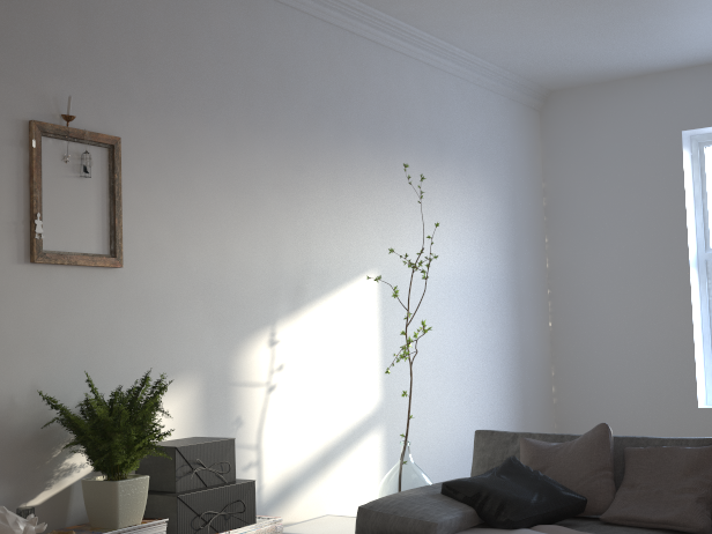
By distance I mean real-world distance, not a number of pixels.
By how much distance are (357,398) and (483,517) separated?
3.78ft

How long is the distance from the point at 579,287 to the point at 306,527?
3.20m

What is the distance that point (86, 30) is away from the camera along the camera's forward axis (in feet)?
11.7

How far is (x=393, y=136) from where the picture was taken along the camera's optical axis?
5.30 meters

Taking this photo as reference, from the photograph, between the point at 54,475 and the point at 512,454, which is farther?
the point at 512,454

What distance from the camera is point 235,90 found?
4.24 metres

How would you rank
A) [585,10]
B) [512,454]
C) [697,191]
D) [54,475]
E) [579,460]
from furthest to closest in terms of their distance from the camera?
1. [697,191]
2. [585,10]
3. [512,454]
4. [579,460]
5. [54,475]

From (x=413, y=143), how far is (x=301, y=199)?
3.63 ft

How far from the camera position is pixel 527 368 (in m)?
6.50

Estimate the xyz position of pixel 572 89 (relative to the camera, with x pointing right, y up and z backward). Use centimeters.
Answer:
(144, 118, -683)

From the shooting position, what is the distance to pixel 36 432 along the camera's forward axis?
10.7ft

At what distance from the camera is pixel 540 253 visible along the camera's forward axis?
6.80 metres

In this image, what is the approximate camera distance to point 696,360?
6.33 meters

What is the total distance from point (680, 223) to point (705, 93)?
0.82 meters

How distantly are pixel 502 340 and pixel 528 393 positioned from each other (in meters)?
0.49

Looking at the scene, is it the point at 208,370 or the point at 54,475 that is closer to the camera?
the point at 54,475

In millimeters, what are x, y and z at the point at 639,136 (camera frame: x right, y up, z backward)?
(1807, 829, -6569)

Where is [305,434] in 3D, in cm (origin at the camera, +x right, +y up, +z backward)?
(-22, -73, -449)

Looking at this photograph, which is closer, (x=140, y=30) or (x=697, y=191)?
(x=140, y=30)

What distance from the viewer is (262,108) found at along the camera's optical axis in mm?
4390

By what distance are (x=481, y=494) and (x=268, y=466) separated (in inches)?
35.9

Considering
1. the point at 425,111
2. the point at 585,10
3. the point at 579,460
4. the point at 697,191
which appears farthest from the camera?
the point at 697,191

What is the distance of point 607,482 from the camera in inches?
160
